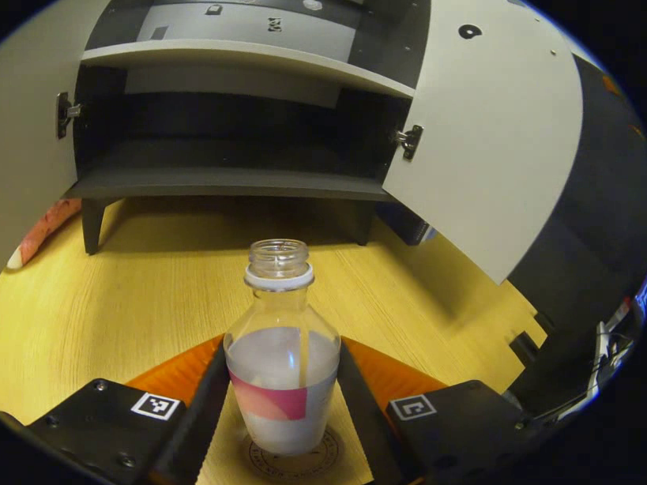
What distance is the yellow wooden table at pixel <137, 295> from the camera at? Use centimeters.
around 22.6 centimeters
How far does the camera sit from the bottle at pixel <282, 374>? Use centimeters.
around 9.9 centimeters
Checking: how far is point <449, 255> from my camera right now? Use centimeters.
around 48.3 centimeters
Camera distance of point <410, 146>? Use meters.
around 0.309 meters
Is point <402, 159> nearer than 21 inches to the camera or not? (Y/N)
Y
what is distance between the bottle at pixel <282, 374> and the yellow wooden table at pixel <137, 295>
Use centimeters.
around 23.3 centimeters
